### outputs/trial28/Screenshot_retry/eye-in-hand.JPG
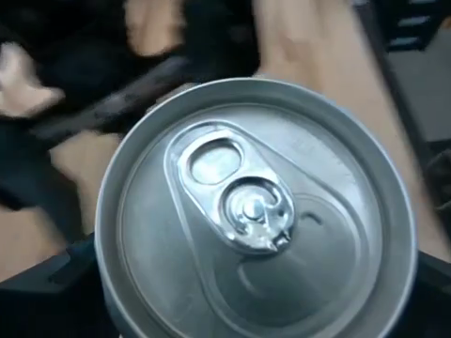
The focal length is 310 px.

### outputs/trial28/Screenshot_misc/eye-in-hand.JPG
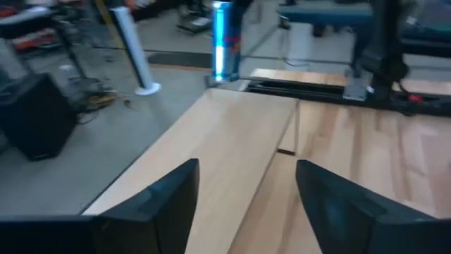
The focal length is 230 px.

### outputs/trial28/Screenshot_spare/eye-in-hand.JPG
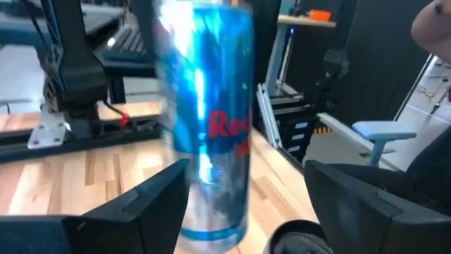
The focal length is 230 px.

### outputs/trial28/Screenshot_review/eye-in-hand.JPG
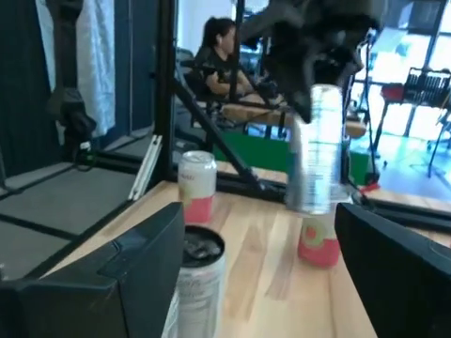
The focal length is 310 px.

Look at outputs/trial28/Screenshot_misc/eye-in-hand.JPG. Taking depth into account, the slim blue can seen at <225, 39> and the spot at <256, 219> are 31.8 centimeters apart.
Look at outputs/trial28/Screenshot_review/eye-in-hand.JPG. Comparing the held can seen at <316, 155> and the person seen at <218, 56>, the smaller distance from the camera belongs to the held can.
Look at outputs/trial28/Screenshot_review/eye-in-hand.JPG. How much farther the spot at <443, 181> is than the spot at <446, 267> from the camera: 319.9 centimeters.
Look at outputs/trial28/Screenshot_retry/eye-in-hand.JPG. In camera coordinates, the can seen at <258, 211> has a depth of 7.3 centimeters.
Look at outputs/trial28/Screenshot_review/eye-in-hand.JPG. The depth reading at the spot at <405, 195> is 74.5 centimeters.
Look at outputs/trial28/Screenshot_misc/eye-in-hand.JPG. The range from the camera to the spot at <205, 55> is 330.5 centimeters.
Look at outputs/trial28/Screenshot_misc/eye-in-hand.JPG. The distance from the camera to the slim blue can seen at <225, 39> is 38.0 centimeters.
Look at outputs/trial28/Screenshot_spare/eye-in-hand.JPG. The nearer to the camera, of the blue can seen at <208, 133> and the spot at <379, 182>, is the blue can seen at <208, 133>.
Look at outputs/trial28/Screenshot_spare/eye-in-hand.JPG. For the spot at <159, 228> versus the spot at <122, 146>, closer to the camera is the spot at <159, 228>.
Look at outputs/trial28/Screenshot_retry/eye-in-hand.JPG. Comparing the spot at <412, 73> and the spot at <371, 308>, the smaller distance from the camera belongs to the spot at <371, 308>.
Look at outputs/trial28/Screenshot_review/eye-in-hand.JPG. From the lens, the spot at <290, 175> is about 31.0 centimeters away.
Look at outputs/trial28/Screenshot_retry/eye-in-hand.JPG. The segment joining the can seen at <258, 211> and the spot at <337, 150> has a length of 2.8 centimeters.
